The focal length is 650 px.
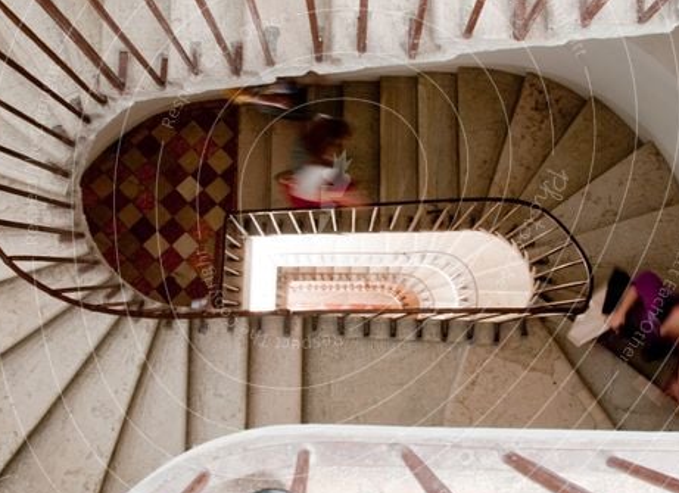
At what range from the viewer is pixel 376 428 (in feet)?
5.79

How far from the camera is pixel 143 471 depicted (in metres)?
3.07

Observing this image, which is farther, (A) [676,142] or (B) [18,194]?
(A) [676,142]

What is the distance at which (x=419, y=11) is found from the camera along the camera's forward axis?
2026 millimetres

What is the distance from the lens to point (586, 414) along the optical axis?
3515 millimetres

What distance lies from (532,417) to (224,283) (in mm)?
1973

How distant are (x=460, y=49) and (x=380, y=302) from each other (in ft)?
10.8

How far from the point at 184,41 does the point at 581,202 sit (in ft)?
8.04

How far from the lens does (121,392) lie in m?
3.08

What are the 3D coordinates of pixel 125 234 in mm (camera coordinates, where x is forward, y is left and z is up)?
(4141, 1362, 77)

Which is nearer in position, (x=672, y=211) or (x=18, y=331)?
(x=18, y=331)

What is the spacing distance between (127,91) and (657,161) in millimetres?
2901

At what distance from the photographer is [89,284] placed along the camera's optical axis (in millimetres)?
3241

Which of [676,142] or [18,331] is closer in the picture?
[18,331]

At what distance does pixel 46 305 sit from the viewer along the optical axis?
297 cm

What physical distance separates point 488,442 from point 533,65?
2.65 m

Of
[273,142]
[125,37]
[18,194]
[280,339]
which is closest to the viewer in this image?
[125,37]

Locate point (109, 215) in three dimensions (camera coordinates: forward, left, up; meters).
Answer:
(4.12, 1.46, 0.20)

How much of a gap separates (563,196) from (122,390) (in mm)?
2636

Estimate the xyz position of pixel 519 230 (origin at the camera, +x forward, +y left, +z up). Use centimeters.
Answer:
(401, -110, 10)

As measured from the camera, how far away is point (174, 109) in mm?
4183

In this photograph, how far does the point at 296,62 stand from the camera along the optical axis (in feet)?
7.54

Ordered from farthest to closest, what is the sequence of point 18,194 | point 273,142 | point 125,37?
point 273,142 → point 18,194 → point 125,37
